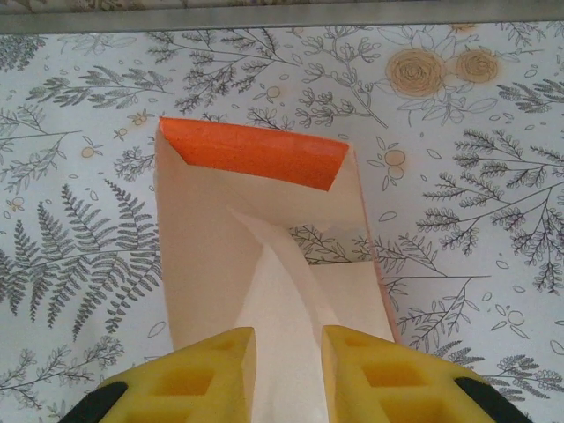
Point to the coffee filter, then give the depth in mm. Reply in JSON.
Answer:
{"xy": [280, 300], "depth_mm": 197}

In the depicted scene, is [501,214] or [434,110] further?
[434,110]

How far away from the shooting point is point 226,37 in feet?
0.84

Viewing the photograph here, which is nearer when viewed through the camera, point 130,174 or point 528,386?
point 528,386

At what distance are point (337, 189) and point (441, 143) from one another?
2.89 inches

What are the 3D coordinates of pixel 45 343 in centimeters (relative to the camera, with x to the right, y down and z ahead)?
(-14.4, 8.0, 20.5)

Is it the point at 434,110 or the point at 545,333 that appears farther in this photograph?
the point at 434,110

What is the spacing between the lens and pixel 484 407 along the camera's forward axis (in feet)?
0.18

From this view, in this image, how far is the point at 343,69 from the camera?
239 millimetres

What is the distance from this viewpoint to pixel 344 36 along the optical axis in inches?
9.73

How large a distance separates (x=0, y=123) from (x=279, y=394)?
0.890 ft

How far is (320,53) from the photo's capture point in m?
0.24

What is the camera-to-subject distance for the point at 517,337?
185 millimetres

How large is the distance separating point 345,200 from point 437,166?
0.06 meters

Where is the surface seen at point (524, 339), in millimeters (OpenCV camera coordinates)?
(130, 70, 185)

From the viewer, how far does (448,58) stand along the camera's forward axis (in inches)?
9.25

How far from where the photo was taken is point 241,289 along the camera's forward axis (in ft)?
0.65

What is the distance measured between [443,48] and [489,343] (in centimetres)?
19.3

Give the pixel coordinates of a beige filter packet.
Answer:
(203,247)
